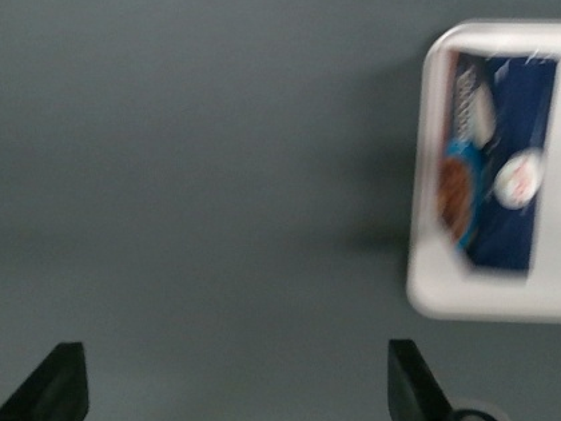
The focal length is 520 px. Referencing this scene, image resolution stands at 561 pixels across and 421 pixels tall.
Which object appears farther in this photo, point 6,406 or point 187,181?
point 187,181

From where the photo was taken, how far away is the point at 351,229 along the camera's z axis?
46.9 centimetres

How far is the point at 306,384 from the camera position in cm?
53.4

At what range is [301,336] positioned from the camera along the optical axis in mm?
514

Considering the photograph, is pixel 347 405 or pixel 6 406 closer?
pixel 6 406

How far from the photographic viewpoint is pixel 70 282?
50.0 centimetres

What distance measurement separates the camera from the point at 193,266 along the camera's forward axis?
0.49 meters

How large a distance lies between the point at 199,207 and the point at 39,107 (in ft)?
0.54

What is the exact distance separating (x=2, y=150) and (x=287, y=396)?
363 millimetres

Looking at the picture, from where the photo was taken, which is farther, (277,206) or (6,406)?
(277,206)

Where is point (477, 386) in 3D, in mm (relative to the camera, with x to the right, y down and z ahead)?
(190, 169, 513)

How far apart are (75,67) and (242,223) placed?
19.6cm

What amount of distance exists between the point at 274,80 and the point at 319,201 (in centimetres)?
11.3

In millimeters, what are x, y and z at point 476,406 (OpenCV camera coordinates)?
(192, 193, 525)

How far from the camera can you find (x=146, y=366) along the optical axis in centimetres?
53.4

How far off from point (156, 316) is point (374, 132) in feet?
0.89

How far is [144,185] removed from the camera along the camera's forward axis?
461mm

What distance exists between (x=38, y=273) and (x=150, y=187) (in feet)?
0.48

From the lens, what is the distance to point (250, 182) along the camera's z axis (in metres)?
0.46

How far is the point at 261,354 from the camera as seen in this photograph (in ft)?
1.72

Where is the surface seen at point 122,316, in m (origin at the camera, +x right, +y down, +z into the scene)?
(-0.155, 0.103, 0.512)
